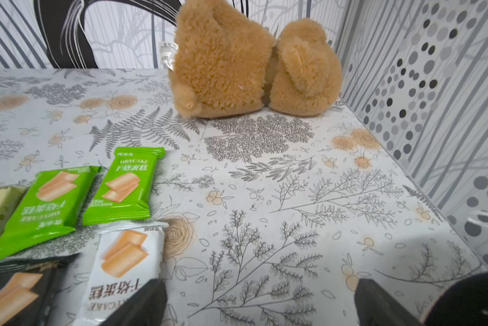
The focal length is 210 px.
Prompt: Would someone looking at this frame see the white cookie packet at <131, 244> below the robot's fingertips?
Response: No.

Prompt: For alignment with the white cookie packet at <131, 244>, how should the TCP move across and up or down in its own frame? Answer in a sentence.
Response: Move the gripper 100 mm to the left and 33 mm down.

